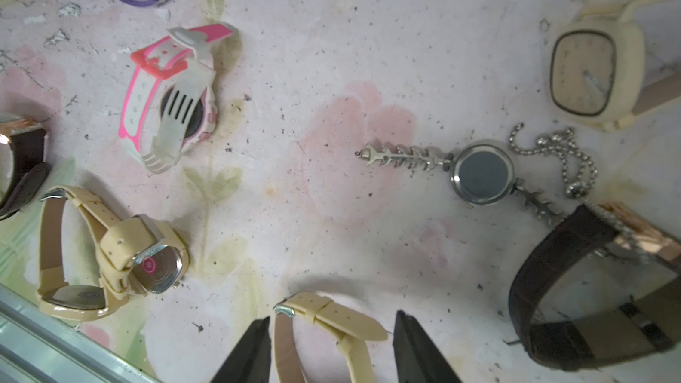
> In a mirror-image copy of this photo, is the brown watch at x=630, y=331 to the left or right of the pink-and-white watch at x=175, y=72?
left
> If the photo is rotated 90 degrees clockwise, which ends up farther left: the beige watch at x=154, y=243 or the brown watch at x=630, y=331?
the brown watch
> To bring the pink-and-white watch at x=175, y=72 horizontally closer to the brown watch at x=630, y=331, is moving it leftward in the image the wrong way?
yes
